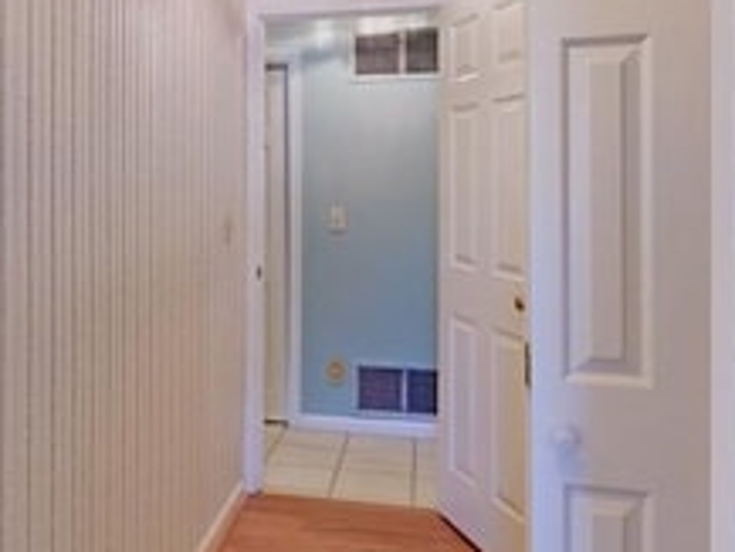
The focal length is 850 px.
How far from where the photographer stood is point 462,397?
3581 mm

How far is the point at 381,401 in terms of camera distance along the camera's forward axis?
193 inches

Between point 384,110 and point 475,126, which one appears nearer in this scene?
point 475,126

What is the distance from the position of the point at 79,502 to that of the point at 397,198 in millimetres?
3142

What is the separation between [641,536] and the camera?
1642 mm

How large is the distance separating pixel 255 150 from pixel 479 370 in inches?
49.7

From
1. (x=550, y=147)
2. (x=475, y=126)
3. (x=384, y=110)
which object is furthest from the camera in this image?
(x=384, y=110)

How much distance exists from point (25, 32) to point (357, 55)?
3.35 m

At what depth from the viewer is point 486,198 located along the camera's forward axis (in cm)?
325

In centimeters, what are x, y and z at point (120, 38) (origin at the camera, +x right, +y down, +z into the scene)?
(-62, -59, 199)

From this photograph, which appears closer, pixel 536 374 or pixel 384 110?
pixel 536 374

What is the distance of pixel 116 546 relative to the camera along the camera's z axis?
6.95ft

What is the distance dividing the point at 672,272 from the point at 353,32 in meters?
3.42

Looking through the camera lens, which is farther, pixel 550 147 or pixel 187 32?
pixel 187 32

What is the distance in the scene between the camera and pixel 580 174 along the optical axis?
159 cm

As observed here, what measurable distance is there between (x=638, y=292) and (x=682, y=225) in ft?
0.44

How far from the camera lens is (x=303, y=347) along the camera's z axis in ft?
16.1

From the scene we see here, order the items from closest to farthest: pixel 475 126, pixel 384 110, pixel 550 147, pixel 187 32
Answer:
pixel 550 147
pixel 187 32
pixel 475 126
pixel 384 110

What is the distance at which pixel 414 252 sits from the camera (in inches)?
189

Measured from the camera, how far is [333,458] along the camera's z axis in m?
4.44

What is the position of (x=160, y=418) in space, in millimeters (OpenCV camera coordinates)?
(-622, 411, 2458)

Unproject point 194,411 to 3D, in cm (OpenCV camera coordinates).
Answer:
(-61, 45, 287)

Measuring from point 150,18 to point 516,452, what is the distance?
197cm
